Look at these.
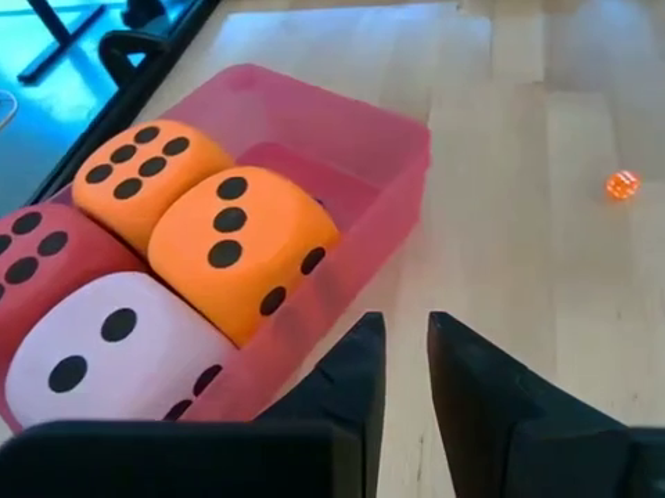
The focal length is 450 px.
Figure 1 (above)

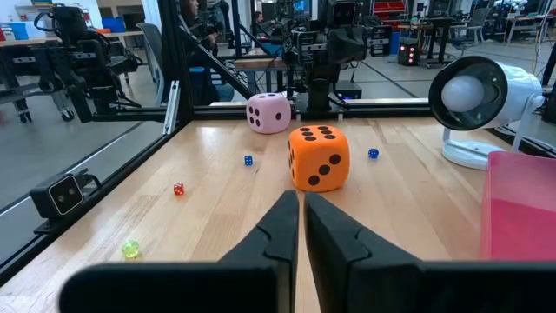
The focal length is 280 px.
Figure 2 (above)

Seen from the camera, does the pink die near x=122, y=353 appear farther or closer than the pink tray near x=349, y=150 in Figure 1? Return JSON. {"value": "closer"}
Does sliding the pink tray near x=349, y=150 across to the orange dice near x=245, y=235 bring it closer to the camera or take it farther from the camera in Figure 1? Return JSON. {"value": "closer"}
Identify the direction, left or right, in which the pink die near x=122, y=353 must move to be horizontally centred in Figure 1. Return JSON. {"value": "right"}
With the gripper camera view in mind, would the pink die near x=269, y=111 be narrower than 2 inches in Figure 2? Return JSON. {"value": false}
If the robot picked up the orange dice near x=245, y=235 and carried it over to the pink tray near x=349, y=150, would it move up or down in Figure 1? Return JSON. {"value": "up"}
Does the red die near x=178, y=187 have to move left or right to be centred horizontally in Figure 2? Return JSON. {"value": "right"}
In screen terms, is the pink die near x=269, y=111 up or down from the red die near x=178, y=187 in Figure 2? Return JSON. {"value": "up"}
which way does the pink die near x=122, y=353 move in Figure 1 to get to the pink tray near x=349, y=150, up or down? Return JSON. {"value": "up"}
